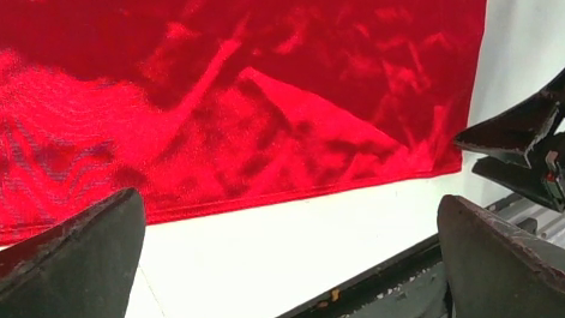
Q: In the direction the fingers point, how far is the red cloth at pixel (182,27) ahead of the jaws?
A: 13.2 centimetres
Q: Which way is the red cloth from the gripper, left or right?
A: Left
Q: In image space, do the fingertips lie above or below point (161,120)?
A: Below
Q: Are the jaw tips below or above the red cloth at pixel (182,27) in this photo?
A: Below
